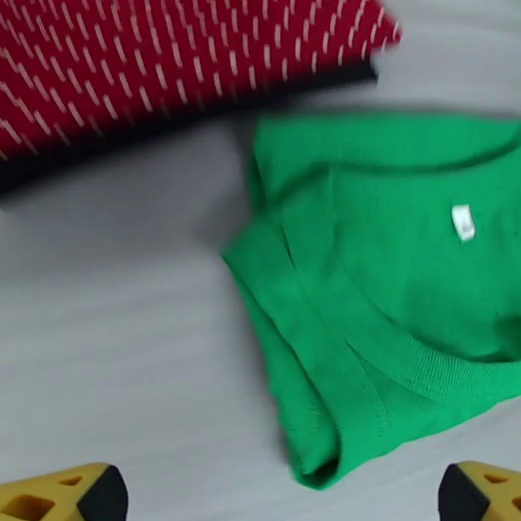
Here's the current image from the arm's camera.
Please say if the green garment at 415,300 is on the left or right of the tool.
right
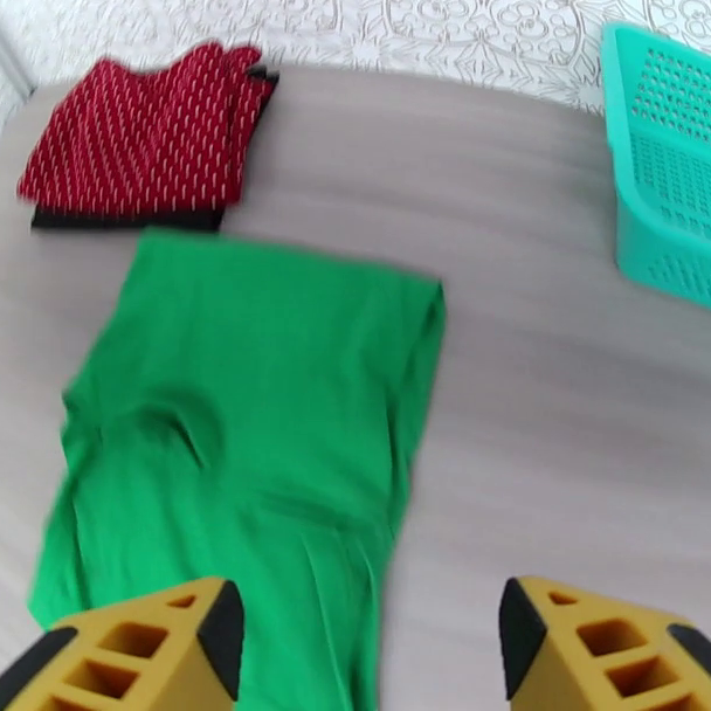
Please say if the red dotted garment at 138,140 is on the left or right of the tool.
left
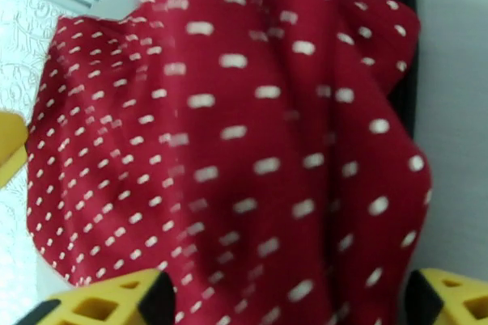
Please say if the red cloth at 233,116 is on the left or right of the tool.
left
